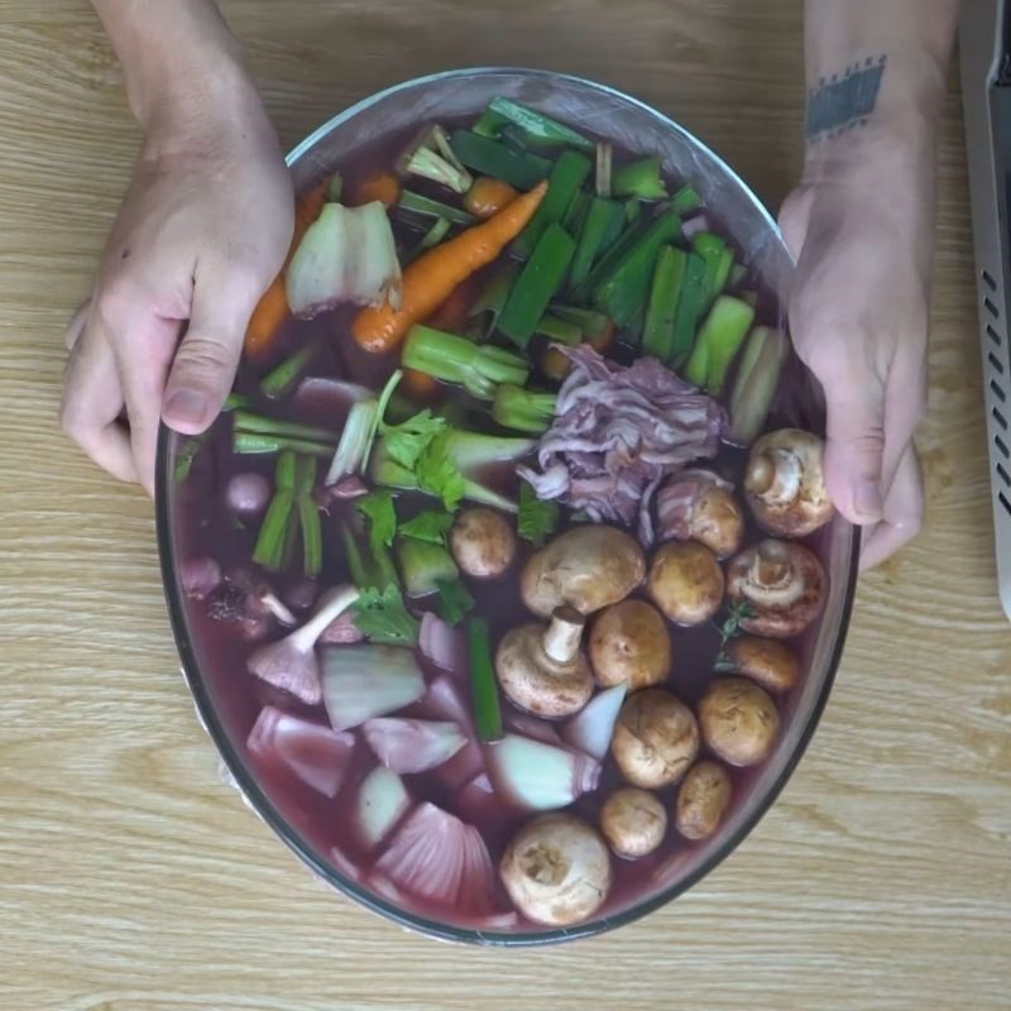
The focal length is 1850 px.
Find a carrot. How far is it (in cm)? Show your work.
Position in the image: (442, 273)
Edge pixels: (359, 344), (546, 187)
Span in the image = √((546 − 359)² + (344 − 187)²) = 244 px
True span ≈ 10.4 cm
Depth = focal length × true span / span in the image = 1850 × 10.4 / 244 = 78.9 cm
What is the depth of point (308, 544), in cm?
74.1
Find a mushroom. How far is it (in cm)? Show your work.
Position in the image: (583, 570)
Edge pixels: (521, 590), (641, 551)
Span in the image = √((641 − 521)² + (590 − 551)²) = 126 px
True span ≈ 5.2 cm
Depth = focal length × true span / span in the image = 1850 × 5.2 / 126 = 76.3 cm
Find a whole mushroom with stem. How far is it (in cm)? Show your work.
Position in the image: (556, 870)
Edge pixels: (540, 817), (575, 923)
Span in the image = √((575 − 540)² + (923 − 817)²) = 112 px
True span ≈ 4.4 cm
Depth = focal length × true span / span in the image = 1850 × 4.4 / 112 = 72.7 cm
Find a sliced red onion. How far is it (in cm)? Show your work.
Position in the image: (540, 772)
Edge pixels: (488, 763), (598, 782)
Span in the image = √((598 − 488)² + (782 − 763)²) = 112 px
True span ≈ 4.5 cm
Depth = focal length × true span / span in the image = 1850 × 4.5 / 112 = 74.3 cm
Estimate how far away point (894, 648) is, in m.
0.843
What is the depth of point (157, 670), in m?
0.807
